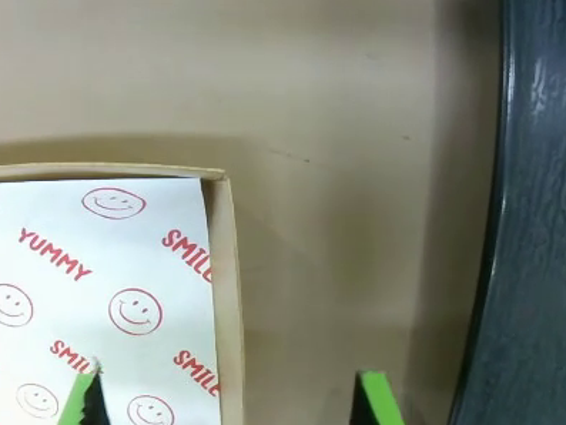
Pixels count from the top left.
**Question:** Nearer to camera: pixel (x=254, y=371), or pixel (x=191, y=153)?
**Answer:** pixel (x=191, y=153)

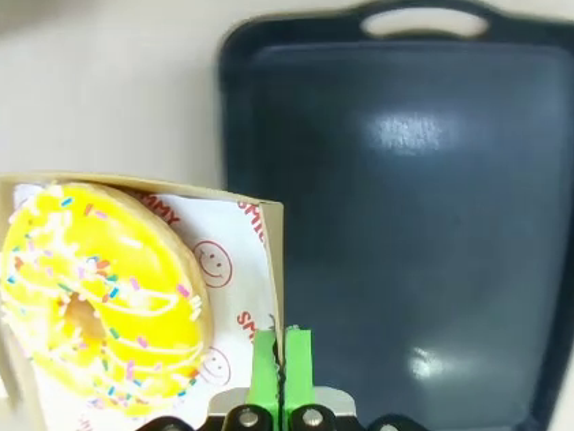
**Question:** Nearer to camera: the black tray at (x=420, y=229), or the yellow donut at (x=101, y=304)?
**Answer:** yellow donut

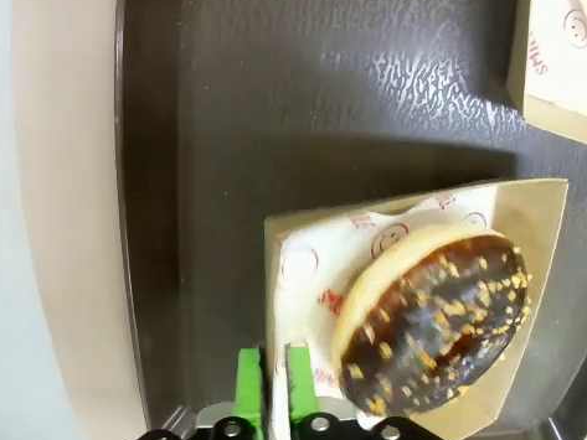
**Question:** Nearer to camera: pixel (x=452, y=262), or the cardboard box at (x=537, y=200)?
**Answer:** pixel (x=452, y=262)

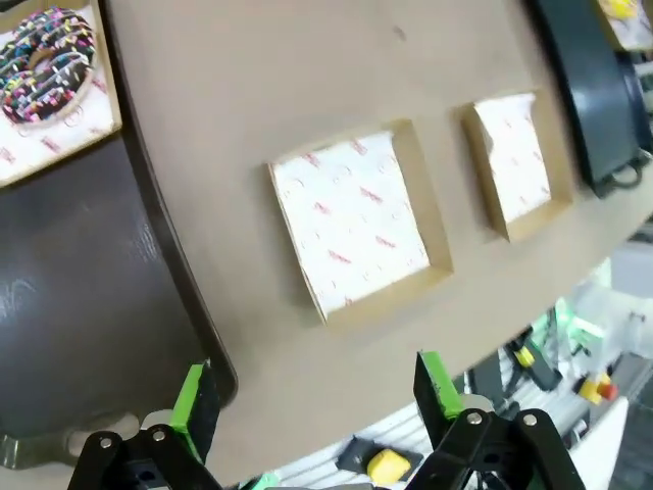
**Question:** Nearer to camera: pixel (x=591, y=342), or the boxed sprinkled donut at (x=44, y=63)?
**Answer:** boxed sprinkled donut at (x=44, y=63)

